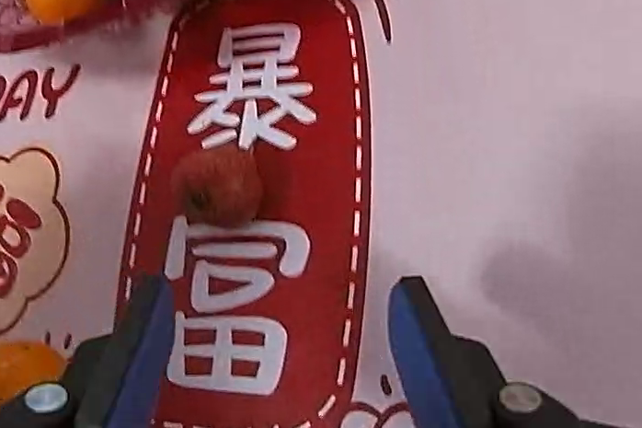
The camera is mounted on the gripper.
If this image were split down the middle into two tiles, which tile would lack the red apple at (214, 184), right or left?
right
Is the red apple less or more of a hazard to an arm working on the left side of the view than to one on the right?
more
